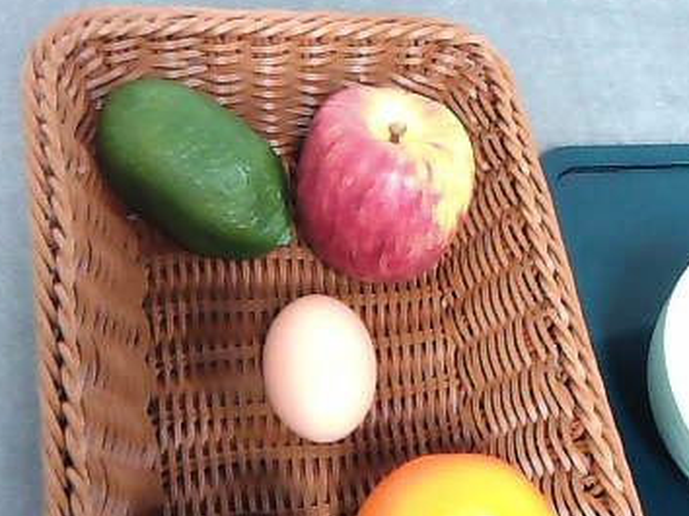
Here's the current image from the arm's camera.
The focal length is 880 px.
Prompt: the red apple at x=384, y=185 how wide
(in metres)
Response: 0.067

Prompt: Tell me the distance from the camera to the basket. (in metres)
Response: 0.339

